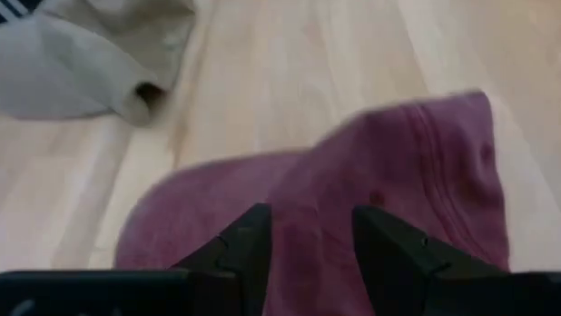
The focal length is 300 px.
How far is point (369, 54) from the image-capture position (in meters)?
0.247

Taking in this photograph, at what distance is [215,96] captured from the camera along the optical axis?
250 mm

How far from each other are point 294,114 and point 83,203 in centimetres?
16.8

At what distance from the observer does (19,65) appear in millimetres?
263

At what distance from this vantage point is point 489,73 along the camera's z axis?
215 mm

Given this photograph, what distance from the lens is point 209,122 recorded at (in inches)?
9.28

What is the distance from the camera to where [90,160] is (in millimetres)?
236

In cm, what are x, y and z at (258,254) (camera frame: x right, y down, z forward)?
(-0.6, 2.5, 7.5)

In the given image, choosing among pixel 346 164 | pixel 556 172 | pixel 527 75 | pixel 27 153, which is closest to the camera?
pixel 346 164

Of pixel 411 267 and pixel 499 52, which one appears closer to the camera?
pixel 411 267

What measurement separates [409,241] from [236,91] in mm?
206

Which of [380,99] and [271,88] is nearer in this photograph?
[380,99]

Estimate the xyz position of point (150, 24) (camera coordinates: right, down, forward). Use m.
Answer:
(-0.134, -0.137, 0.303)

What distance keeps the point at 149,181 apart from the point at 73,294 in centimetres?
19.3

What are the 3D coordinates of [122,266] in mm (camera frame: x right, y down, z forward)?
(-74, 51, 137)

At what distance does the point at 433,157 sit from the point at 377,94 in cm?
9.1

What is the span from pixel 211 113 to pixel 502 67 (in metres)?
0.225

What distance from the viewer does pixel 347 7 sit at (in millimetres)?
286

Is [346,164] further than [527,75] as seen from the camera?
No

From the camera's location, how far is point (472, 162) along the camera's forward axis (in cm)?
14.4

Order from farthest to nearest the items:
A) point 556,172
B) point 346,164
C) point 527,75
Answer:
point 527,75, point 556,172, point 346,164

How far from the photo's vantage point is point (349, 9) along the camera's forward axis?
0.935 ft

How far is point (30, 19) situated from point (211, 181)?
0.275 m
